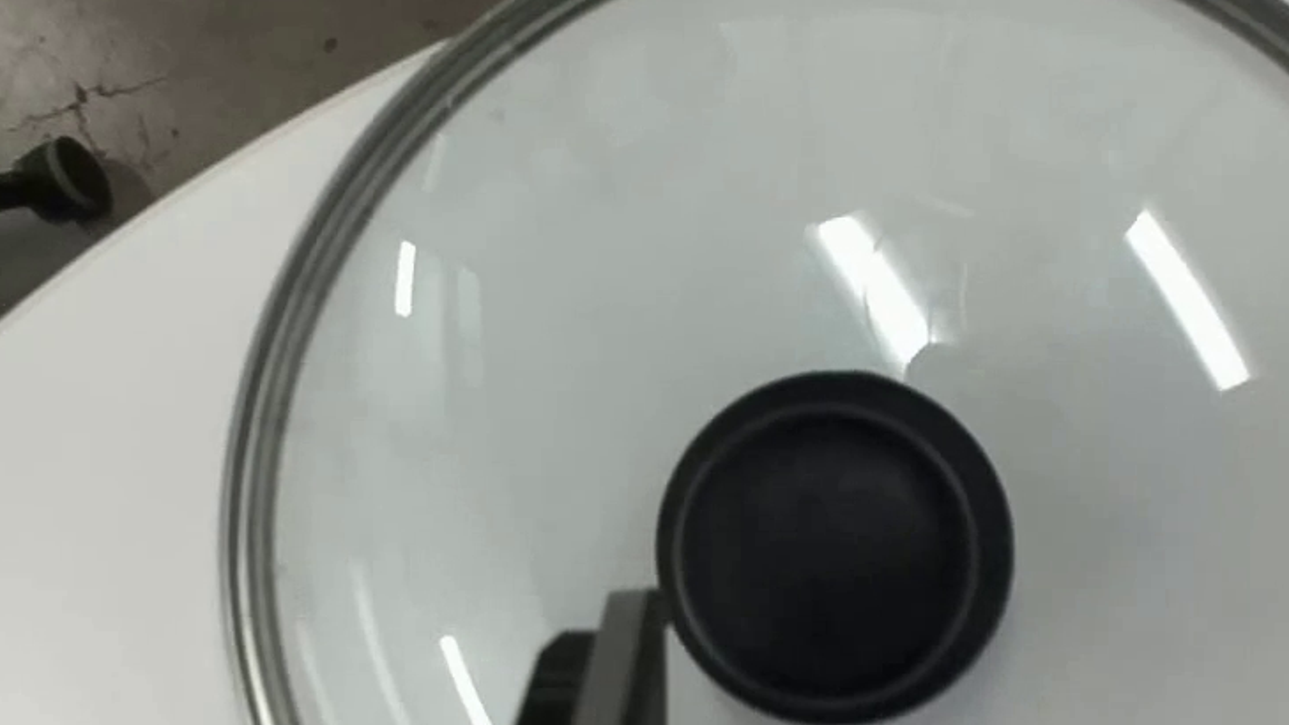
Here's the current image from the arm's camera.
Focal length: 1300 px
Operator: What's the minimum gripper opening that fits around the central black knob? I need it in metres. Just the number.
Robot: 0.058
Operator: I'd like the distance from the camera to the lid. I need it in metres. Just the number.
Robot: 0.248
